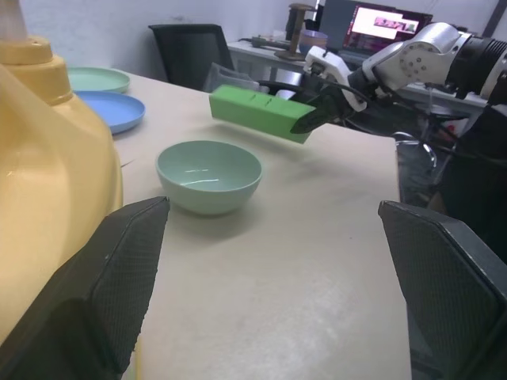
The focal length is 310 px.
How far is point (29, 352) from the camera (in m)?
0.052
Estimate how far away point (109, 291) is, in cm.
6.2
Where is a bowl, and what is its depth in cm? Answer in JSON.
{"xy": [208, 177], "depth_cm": 44.5}
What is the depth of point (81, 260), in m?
0.064
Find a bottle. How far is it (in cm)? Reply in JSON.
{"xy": [60, 172], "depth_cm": 10.1}
